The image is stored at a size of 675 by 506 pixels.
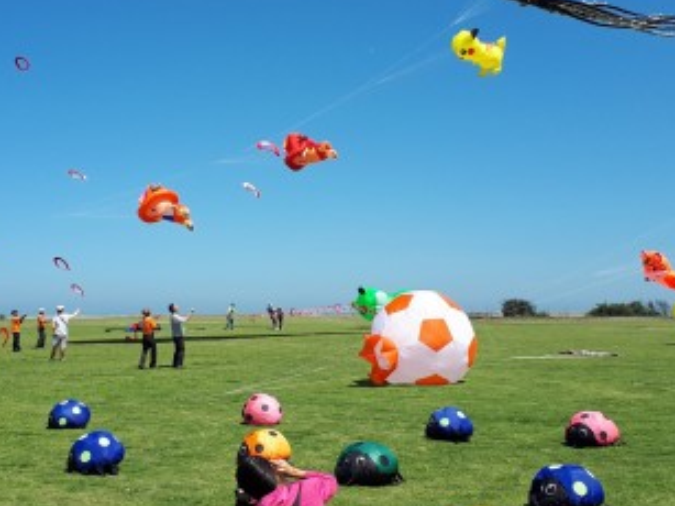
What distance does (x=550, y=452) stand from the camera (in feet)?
51.4

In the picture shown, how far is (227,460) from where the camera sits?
14.5 metres

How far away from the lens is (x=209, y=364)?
34.2 m

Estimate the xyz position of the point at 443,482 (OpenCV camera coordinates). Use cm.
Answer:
(141, 311, 1314)

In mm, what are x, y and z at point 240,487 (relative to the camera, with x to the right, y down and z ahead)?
(-760, 1828, 7429)

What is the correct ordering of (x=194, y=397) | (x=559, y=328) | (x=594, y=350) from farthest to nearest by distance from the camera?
(x=559, y=328), (x=594, y=350), (x=194, y=397)

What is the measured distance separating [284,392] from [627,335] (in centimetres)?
3929

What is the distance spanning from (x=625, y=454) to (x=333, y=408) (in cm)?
731

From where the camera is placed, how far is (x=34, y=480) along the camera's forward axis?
1308 centimetres

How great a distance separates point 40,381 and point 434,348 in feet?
37.4

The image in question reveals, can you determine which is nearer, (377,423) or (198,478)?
(198,478)

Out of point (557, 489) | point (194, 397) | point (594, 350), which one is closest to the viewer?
point (557, 489)

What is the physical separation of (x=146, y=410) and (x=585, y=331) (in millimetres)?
49981

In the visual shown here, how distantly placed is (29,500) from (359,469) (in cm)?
429

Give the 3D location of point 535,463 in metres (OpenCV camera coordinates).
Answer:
(2.95, 3.16, 14.73)

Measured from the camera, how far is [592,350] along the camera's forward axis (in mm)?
42180

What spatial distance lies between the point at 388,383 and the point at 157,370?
29.0ft

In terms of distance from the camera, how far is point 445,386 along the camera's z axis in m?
26.2

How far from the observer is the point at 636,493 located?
12.6m

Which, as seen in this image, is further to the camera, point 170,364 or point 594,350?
point 594,350

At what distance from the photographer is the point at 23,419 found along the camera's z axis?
63.2 ft

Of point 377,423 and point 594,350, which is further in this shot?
point 594,350

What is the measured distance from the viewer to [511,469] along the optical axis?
14175 millimetres
